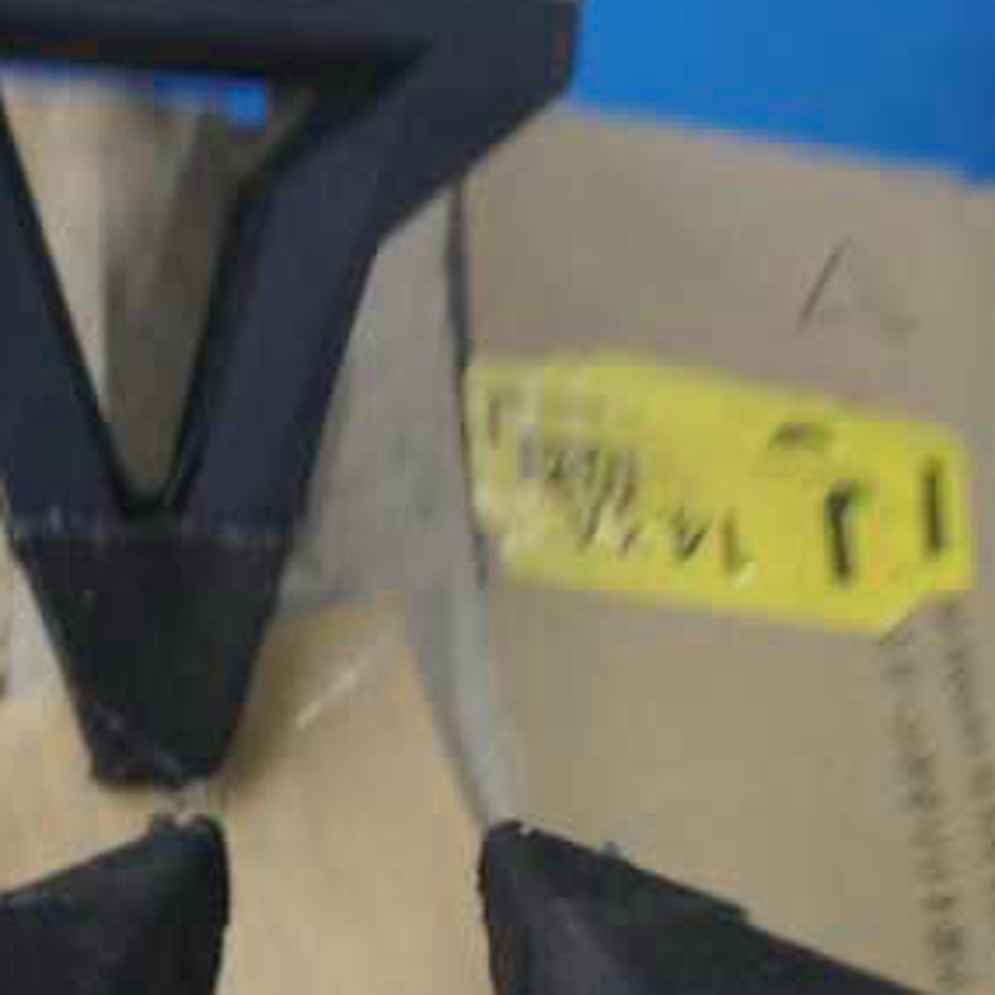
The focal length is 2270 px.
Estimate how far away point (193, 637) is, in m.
0.223
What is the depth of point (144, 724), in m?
0.226
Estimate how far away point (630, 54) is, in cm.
46.2
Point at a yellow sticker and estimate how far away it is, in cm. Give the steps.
Position in the image: (644, 480)
Edges: (473, 453), (973, 533)
Size in pixels = √((973 − 473)² + (533 − 453)²) = 506 px
Actual size ≈ 6.2 cm
Depth = focal length × actual size ÷ size in pixels = 2270 × 6.2 ÷ 506 = 27.8 cm
